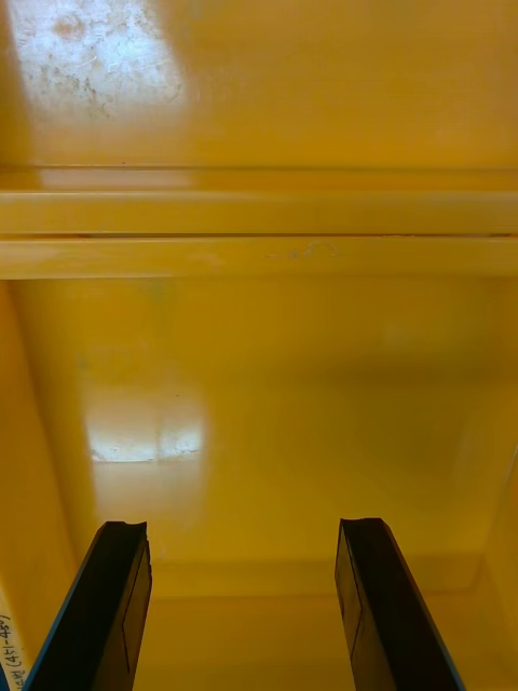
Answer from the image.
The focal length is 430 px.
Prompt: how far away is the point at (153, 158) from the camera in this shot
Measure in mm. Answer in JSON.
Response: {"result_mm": 199}

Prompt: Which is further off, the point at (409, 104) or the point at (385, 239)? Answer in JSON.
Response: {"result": "point at (409, 104)"}

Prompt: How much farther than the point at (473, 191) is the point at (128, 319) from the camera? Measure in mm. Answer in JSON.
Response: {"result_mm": 84}

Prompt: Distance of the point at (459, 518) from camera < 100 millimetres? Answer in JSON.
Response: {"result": false}

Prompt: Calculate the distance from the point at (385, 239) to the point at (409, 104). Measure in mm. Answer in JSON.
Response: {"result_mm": 85}

